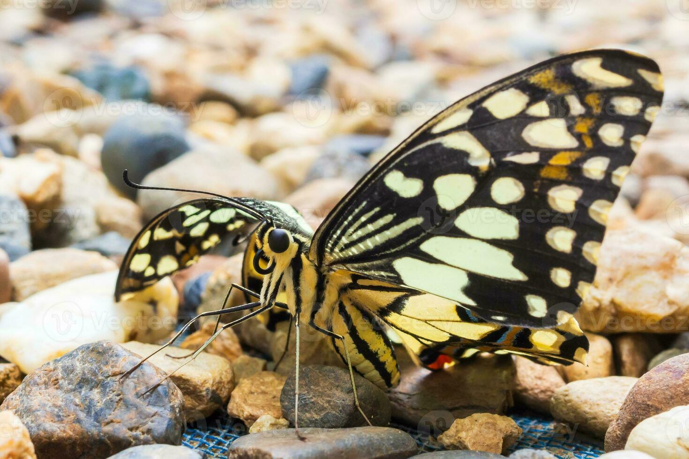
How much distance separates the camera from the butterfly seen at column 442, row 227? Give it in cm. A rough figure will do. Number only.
10
